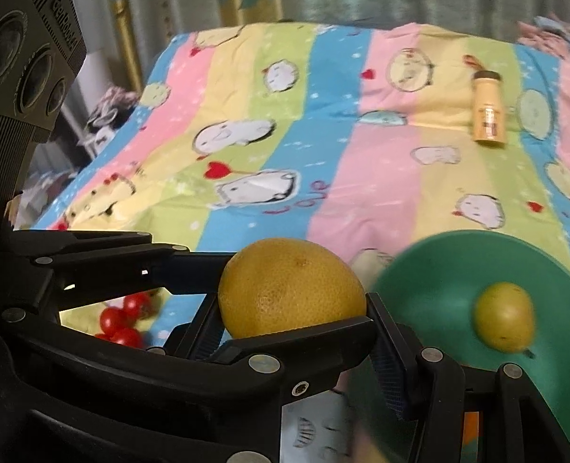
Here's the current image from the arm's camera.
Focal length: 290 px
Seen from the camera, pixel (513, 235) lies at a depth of 28.2 cm.
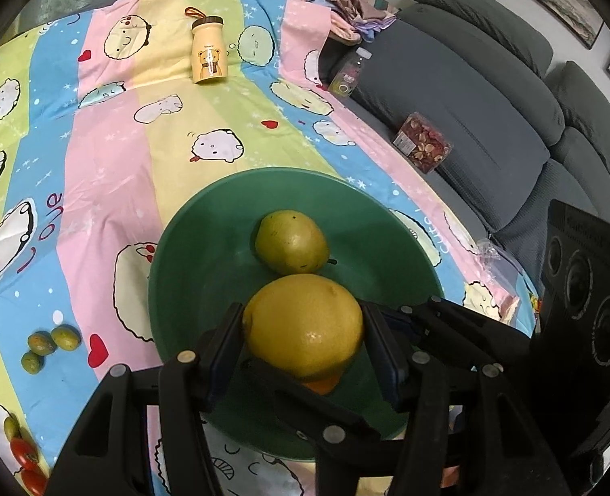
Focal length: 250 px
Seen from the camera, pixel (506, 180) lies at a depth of 47.4 cm.
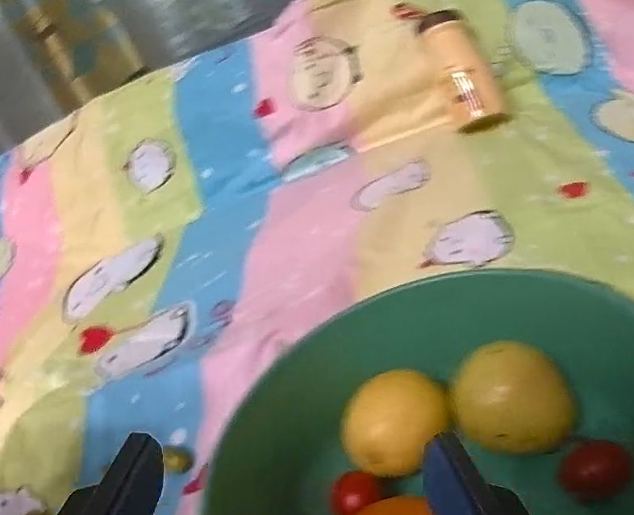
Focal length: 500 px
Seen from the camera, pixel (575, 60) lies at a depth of 55.2 cm.
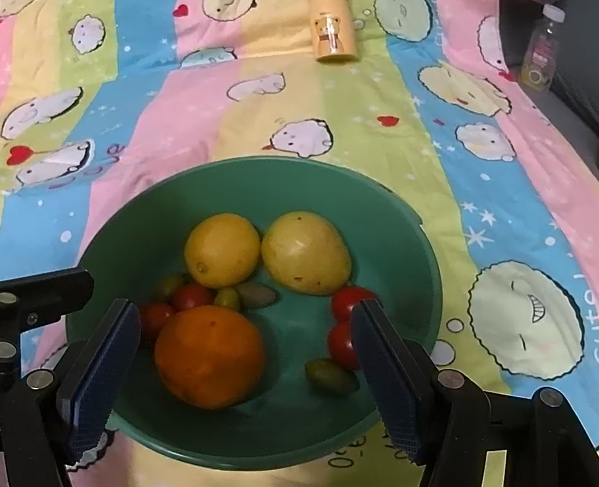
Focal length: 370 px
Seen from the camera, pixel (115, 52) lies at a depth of 55.6 cm.
